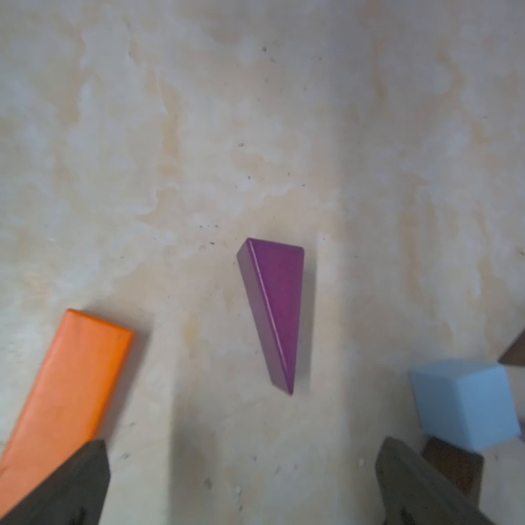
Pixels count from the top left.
Where's the loose purple wedge relative to you, gripper frame, all three ways? Round it. Answer in a sentence.
Using the gripper's own axes, the move from the fingertips to the loose purple wedge is 1 cm right, 2 cm up and 5 cm forward.
Moving forward 1 cm along where it's aimed, does the hand stay short of the blue cube? (Y/N)
Y.
With respect to the gripper, is the blue cube located on the left or on the right? Tell me briefly.
Measured against the claw, the blue cube lies right.
